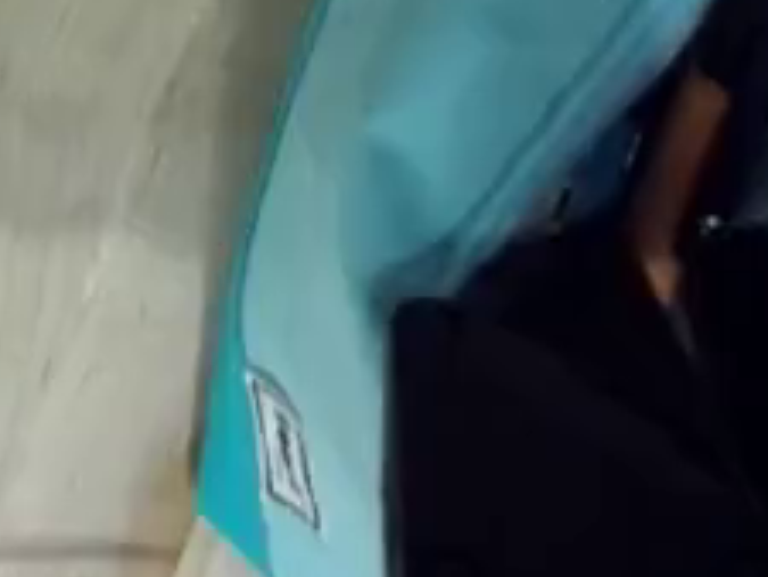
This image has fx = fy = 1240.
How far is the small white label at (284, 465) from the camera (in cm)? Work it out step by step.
Actual span ≈ 2.5 cm
Opposite edges: (267, 380), (295, 514)
Span in pixels = √((295 - 267)² + (514 - 380)²) = 137 px
Distance from the camera = focal length · actual span / span in pixels = 1240 · 2.5 / 137 = 22.6 cm
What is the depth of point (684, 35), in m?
0.184
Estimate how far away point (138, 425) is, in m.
0.288
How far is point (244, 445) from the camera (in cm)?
26.8
